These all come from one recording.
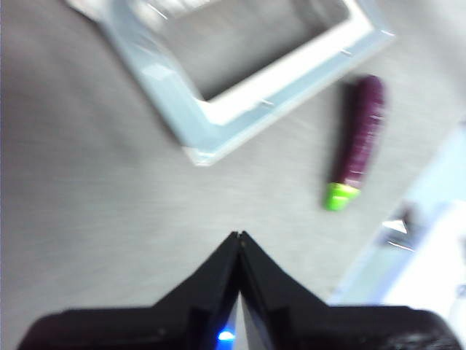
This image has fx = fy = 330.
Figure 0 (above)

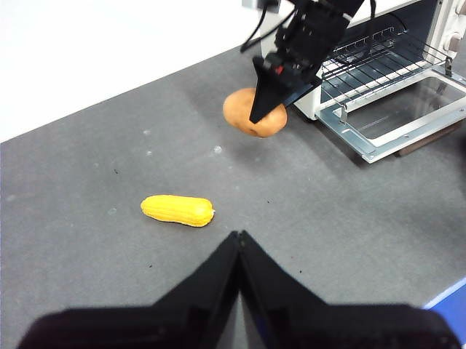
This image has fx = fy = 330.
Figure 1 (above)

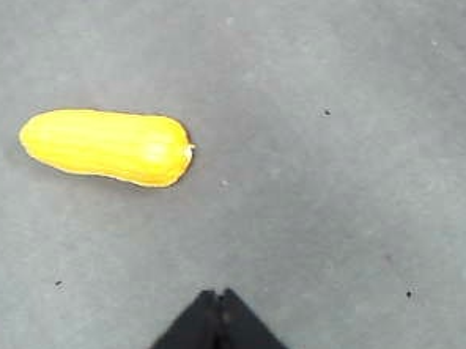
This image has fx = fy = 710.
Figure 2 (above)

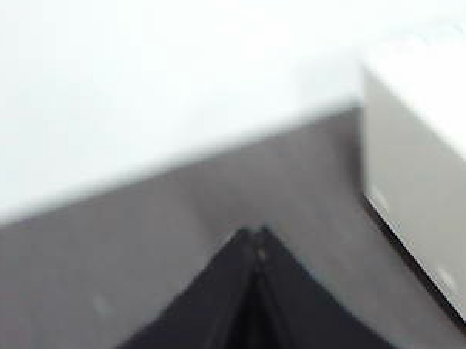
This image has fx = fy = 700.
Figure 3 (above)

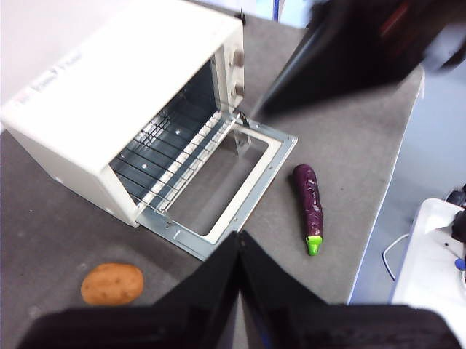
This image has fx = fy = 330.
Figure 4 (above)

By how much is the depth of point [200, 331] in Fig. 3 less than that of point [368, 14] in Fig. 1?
43.6 cm
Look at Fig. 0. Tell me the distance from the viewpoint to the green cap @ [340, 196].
34.4 cm
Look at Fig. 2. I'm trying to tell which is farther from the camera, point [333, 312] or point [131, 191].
Point [131, 191]
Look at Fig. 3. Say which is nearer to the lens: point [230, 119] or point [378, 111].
Point [378, 111]
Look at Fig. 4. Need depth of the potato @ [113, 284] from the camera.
49.8 cm
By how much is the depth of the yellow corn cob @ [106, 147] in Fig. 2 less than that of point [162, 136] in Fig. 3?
41.2 cm
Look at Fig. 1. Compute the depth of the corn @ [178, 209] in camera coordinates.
54.1 cm
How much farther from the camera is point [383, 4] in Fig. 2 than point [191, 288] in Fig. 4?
42.5 cm
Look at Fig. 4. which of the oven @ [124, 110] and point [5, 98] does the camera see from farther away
Point [5, 98]
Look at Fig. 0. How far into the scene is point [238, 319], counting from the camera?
29.3 cm
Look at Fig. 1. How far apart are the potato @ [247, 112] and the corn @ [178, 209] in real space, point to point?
19.6 cm
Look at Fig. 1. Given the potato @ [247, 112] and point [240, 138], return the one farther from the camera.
Point [240, 138]
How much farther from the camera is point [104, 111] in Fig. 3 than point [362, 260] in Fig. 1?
35.9 cm
